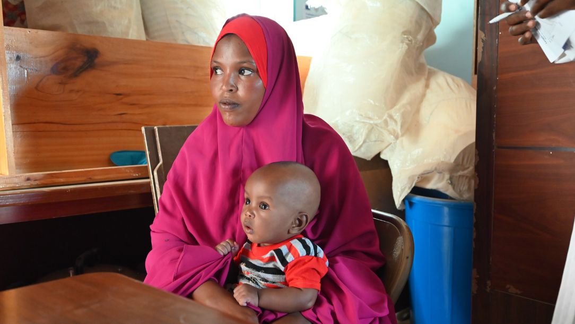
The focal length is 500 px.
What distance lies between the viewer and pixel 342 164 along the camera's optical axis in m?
1.36

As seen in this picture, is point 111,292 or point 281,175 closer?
point 111,292

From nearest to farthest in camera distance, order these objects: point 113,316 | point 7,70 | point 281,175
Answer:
point 113,316 < point 281,175 < point 7,70

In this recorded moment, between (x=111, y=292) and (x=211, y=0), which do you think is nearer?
(x=111, y=292)

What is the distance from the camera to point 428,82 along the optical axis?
227 cm

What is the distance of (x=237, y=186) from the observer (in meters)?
1.36

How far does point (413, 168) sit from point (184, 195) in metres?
1.04

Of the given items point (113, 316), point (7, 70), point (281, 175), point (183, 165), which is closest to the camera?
point (113, 316)

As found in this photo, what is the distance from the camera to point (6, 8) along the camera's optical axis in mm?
2270

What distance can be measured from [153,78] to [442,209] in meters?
1.30

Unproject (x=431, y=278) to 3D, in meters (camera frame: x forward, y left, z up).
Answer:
(2.07, -0.59, -0.48)

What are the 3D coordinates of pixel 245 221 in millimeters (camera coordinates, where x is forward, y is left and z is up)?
(1166, 96, -137)

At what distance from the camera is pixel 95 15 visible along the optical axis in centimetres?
216

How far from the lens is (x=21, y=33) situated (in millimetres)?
1791

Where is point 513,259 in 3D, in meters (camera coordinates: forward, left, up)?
(1.60, -0.72, -0.31)

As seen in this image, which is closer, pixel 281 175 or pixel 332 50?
pixel 281 175

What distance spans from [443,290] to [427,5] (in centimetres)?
123

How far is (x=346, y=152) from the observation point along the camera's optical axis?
4.55 feet

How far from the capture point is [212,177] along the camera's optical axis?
1391 millimetres

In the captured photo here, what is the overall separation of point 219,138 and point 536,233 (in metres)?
1.00

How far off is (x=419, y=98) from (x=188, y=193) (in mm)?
1229

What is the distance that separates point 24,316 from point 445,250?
1.74 metres

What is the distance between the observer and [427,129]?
212 cm
